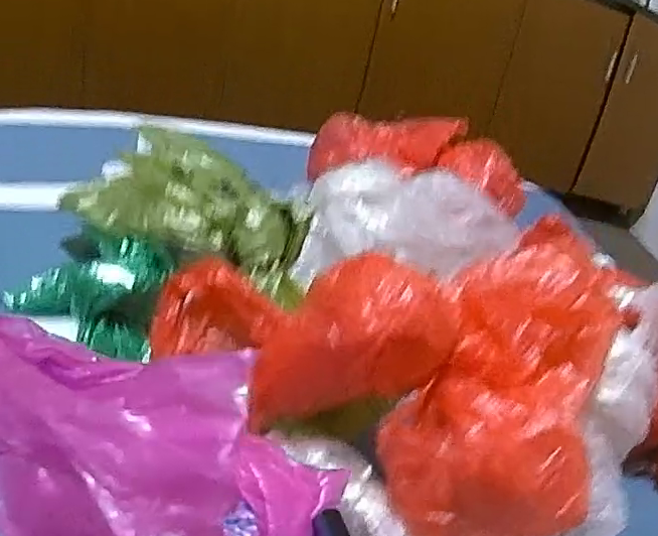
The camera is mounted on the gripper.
Query: Which has the larger depth value, point [33, 148] or point [134, 43]? Answer in a sentence.
Result: That's point [134, 43].
Query: Distance of point [566, 218] relative to point [33, 148]? Tell me briefly.
Result: Straight line: 42cm.
Query: Can you tell how far point [350, 74] is from the camera? Answer in a sentence.
Result: That's 163cm.
Query: how far away is point [58, 144] from the camera in this shot
Tell me briefly.
Result: 38cm, roughly.
Query: For this image, determine the depth of point [566, 218]. Tell me briefly.
Result: Roughly 51cm from the viewpoint.
Query: What's the range from the camera to point [51, 53]? Answer in a sentence.
Result: It's about 142cm away.
Query: I want to know how far point [350, 74] is from point [58, 144]. Tell me briefly.
Result: Around 134cm, point to point.
Query: How far is point [633, 108] from me, looking through this camera? Tell me briefly.
Result: 180cm from the camera.
